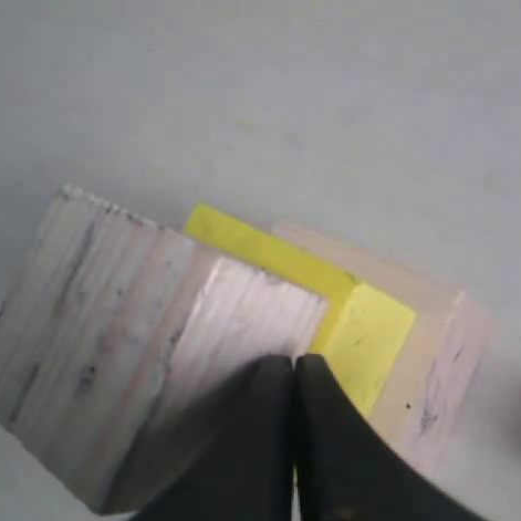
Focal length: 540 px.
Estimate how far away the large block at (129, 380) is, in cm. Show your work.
Physical size ≈ 5.0 cm
Endpoints: (75, 493), (196, 241)
Size in the image = √((196 - 75)² + (493 - 241)²) = 280 px
Distance from the camera = focal length × physical size / size in the image = 540 × 5.0 / 280 = 9.6 cm
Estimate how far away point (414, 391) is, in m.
0.180
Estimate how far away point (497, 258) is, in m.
0.253
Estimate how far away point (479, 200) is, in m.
0.263
